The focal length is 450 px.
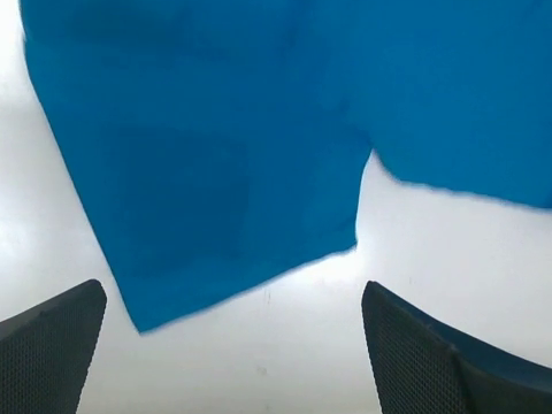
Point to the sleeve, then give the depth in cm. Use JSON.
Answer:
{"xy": [214, 185], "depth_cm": 26.5}

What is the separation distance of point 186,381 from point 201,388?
0.015 m

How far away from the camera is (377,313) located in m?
0.129

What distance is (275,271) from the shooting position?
306mm

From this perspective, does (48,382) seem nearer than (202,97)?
Yes

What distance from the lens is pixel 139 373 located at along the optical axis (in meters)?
0.296

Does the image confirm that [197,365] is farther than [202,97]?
Yes

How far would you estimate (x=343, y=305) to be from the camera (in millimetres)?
346

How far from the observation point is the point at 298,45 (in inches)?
10.02

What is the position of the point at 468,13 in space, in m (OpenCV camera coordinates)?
(0.118, -0.118, 0.290)

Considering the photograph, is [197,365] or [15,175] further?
[197,365]

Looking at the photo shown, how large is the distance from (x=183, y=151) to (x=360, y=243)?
0.148 metres

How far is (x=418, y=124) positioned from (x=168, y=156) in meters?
0.165

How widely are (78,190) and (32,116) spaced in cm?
4.3

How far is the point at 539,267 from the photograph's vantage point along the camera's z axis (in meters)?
0.429

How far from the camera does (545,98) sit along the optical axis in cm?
34.3

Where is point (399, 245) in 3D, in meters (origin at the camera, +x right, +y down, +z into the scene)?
(0.093, 0.029, 0.346)

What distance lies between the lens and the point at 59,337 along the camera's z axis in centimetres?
10.8
